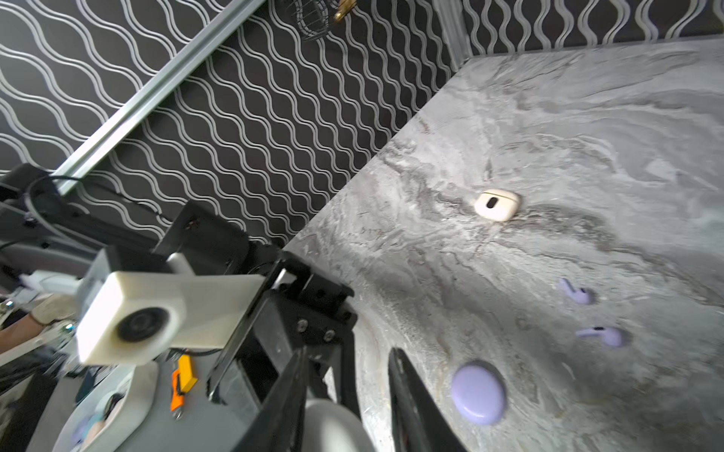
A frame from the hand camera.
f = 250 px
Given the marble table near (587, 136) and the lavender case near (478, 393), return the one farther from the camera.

The marble table.

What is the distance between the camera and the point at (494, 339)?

Approximately 28.6 centimetres.

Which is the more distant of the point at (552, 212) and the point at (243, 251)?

The point at (552, 212).

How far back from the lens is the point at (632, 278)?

Approximately 25.2 centimetres.

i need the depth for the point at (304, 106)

Approximately 60.1 centimetres.

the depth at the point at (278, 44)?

Approximately 53.0 centimetres.

